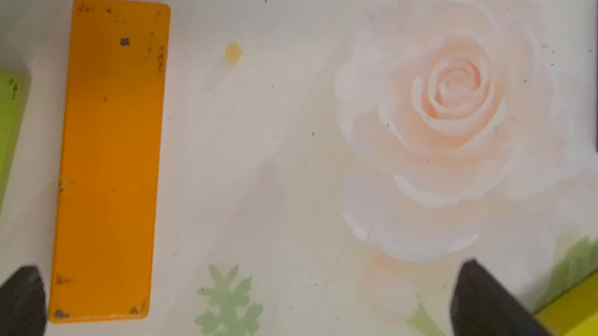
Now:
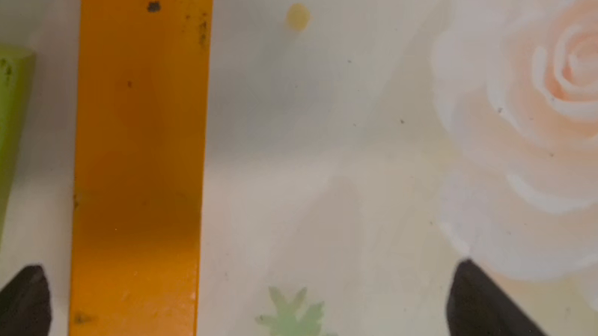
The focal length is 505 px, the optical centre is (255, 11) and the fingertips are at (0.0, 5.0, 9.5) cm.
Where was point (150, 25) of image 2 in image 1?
[122, 56]
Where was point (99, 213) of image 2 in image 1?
[78, 197]
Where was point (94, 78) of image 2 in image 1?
[80, 92]
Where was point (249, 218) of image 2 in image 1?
[194, 207]
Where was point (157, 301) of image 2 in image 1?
[121, 269]
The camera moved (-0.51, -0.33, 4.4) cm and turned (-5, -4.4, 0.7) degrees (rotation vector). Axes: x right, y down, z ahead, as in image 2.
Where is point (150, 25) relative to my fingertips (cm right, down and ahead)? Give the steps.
In image 1: (122, 56)
Lens distortion: small
With the camera's turn undone = (122, 56) rotated by (5, 4.4, -0.7) degrees = (163, 13)
Shift in x = 163 − 150 = 13 px
Pixels from centre = 163 − 255 = -92 px
Depth = (focal length × move right − pixels from centre × move ahead) / shift = (505 × (-0.51) − (-92) × 4.4) / 13 = (-257.55 − (-404.8)) / 13 = 147.25 / 13 = 11.3 cm
Right of the camera = (x − centre x) × depth / focal length = (150 − 255) × 11.3 / 505 = -2.3 cm
Down from the camera = (y − centre y) × depth / focal length = (25 − 11) × 11.3 / 505 = 0.3 cm
Offset = (right, down, depth) − fingertips = (-2.3, 0.3, 11.3) − (0.0, 5.0, 9.5) = (-2.3, -4.7, 1.8) cm
Is that point where the fingertips would close? no
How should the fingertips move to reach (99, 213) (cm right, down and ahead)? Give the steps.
In image 1: (78, 197)
Lens distortion: small
With the camera's turn undone = (78, 197) rotated by (5, 4.4, -0.7) degrees = (127, 147)
Shift in y = 147 − 213 = -66 px
Pixels from centre = 147 − 11 = 136 px
Depth = (focal length × move down − pixels from centre × move ahead) / shift = (505 × (-0.33) − 136 × 4.4) / (-66) = (-166.65 − 598.4) / (-66) = -765.05 / (-66) = 11.6 cm
Right of the camera ≈ -3.6 cm
Down from the camera ≈ 4.4 cm
Offset = (right, down, depth) − fingertips = (-3.6, 4.4, 11.6) − (0.0, 5.0, 9.5) = (-3.6, -0.6, 2.1) cm
Is that point where the fingertips would close? no
